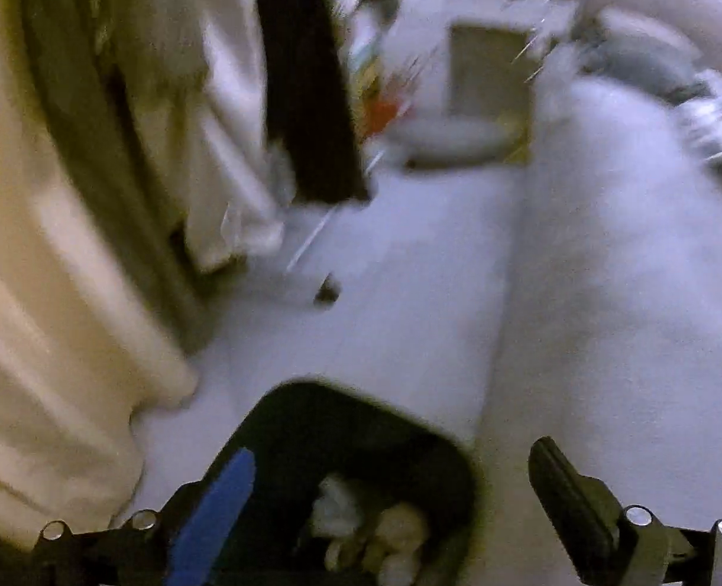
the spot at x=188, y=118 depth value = 14 inches.
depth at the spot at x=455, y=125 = 49 inches.
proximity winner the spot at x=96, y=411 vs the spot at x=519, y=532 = The spot at x=519, y=532.
